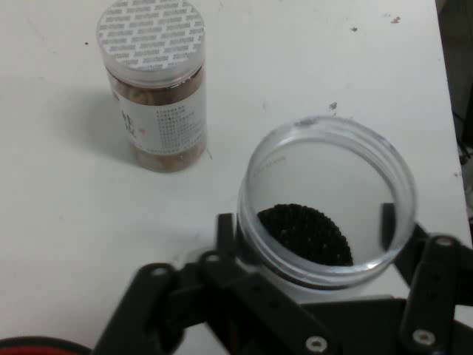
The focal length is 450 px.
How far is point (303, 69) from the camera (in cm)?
41.3
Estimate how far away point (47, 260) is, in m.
0.316
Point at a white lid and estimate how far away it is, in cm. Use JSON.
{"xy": [150, 40], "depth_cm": 26.2}
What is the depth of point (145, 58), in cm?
25.6
